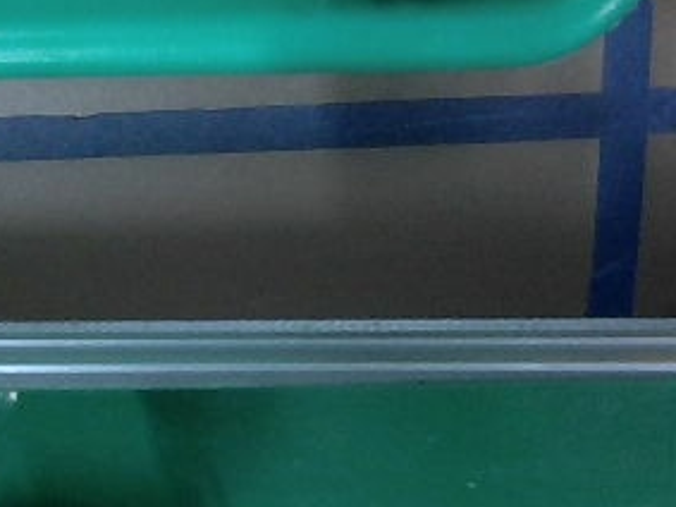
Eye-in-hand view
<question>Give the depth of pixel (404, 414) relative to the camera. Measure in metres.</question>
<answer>0.190 m</answer>
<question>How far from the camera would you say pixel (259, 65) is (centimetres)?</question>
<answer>21.8 cm</answer>
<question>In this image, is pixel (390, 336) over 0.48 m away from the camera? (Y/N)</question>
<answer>N</answer>
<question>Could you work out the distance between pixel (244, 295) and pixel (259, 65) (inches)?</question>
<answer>2.3 in</answer>
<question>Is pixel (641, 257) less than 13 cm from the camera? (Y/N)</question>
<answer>N</answer>
